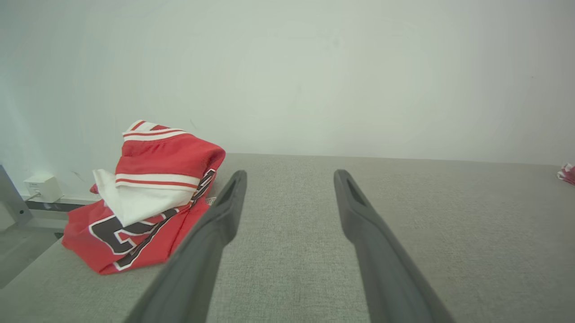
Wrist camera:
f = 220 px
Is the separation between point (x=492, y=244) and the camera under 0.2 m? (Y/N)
N.
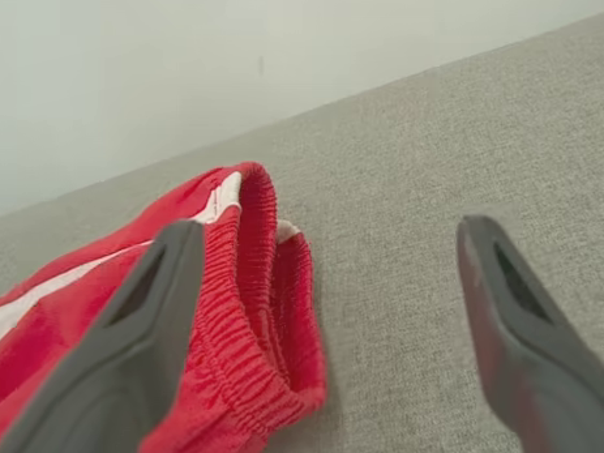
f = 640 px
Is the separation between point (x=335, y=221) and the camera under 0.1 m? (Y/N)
N.
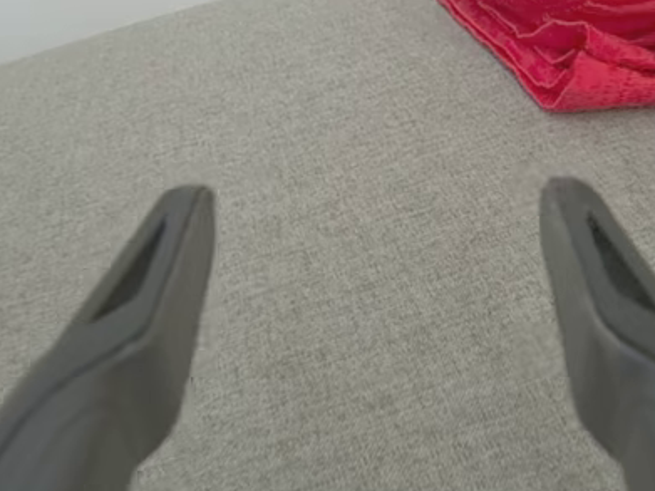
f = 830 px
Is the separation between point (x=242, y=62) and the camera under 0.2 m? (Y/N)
N.
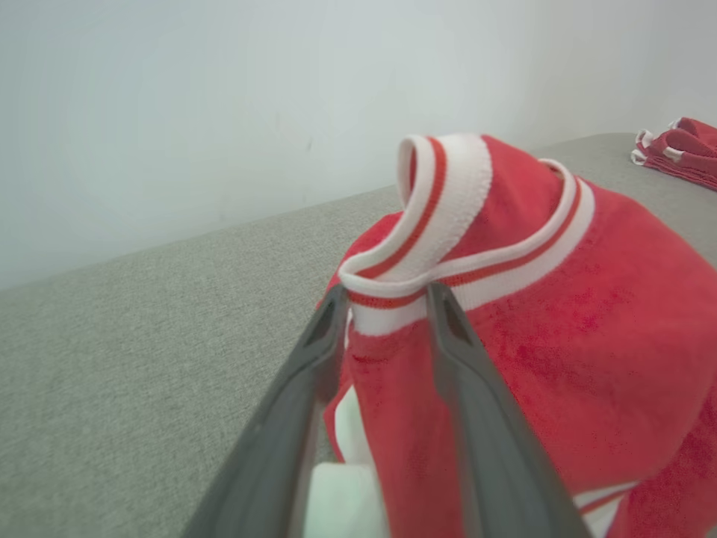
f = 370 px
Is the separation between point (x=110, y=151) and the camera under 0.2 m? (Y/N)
N.
